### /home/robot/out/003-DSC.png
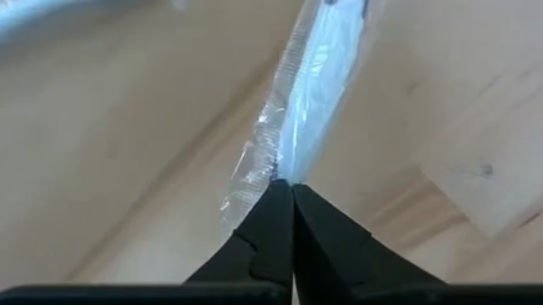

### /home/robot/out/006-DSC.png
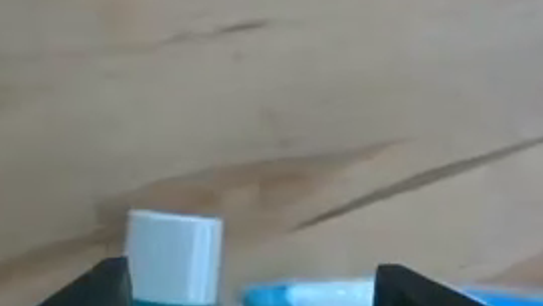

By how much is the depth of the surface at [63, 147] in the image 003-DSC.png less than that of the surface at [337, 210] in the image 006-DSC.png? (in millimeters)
40 millimetres

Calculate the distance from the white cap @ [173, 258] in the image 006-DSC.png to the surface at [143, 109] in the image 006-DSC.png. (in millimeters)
40 millimetres

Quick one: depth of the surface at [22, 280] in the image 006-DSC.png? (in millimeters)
149 millimetres

